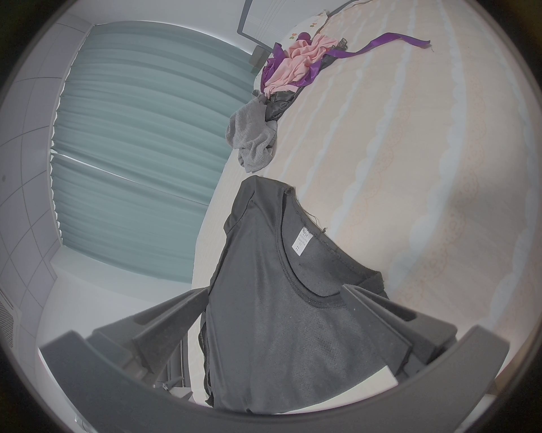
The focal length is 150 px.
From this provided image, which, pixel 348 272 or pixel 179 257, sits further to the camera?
pixel 179 257

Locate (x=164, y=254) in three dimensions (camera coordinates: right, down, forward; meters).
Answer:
(-1.569, 0.550, 1.836)

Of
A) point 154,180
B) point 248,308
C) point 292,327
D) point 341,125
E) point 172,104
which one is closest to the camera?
point 292,327

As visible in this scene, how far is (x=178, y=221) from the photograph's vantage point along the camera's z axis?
1.664m

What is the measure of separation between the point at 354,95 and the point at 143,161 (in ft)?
5.995

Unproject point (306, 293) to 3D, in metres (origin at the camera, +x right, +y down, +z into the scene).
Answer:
(0.038, 0.082, 0.144)

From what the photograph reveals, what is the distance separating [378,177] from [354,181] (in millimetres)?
27

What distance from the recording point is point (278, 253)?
20.8 centimetres

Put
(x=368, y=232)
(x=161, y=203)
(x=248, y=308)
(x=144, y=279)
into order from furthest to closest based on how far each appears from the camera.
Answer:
(x=144, y=279) → (x=161, y=203) → (x=248, y=308) → (x=368, y=232)

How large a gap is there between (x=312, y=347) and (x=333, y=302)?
0.053 m

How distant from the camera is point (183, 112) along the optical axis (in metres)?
1.095

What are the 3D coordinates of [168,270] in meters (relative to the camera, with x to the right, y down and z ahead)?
(-1.666, 0.876, 2.013)

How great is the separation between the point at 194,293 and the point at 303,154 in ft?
0.782

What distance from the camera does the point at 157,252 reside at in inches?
70.19

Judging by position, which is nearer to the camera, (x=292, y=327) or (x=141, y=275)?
(x=292, y=327)

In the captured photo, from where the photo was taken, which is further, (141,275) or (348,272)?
(141,275)

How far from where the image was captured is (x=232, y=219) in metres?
0.381

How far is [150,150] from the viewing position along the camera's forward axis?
1154mm

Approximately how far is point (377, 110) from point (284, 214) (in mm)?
189

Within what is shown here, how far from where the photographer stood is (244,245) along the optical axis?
0.318m

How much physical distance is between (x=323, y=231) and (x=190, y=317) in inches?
5.65

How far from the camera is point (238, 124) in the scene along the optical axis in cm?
33.6

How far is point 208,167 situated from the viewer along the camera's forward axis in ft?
4.796
